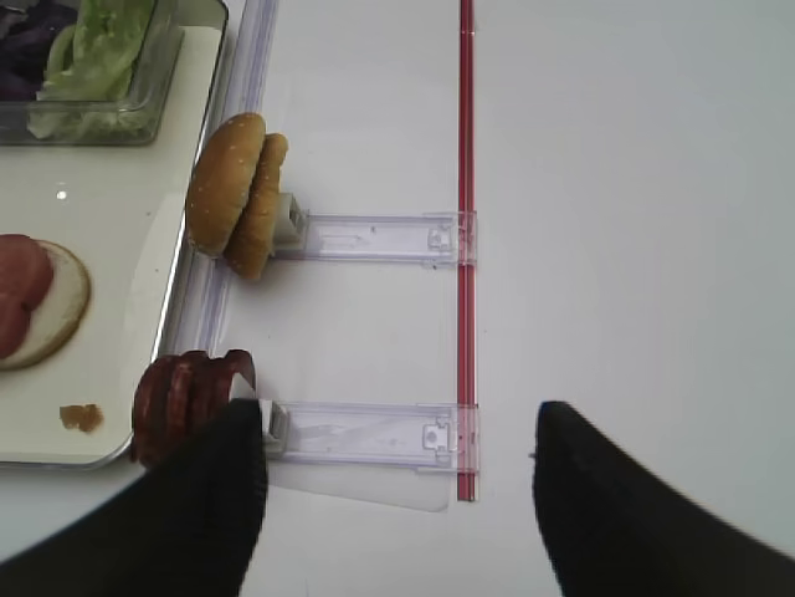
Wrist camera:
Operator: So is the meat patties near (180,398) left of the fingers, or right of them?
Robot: My answer: left.
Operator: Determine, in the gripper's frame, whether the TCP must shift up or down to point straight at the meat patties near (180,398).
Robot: Shift down.
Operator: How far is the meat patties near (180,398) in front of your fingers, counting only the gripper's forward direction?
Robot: That'd be 16.5 cm.
